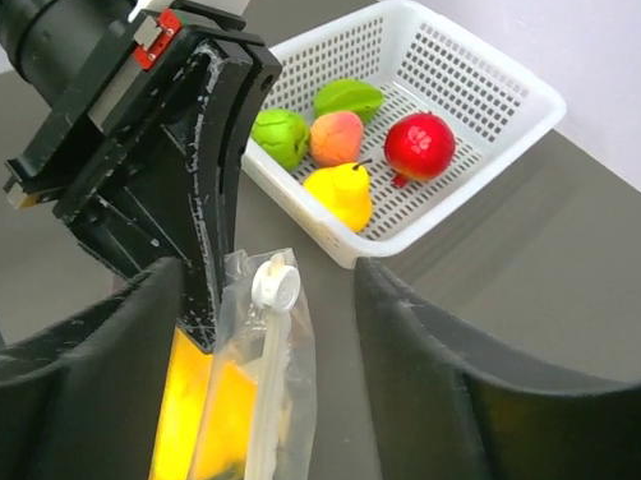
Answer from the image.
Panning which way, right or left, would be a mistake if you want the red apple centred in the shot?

left

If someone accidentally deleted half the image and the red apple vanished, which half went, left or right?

right

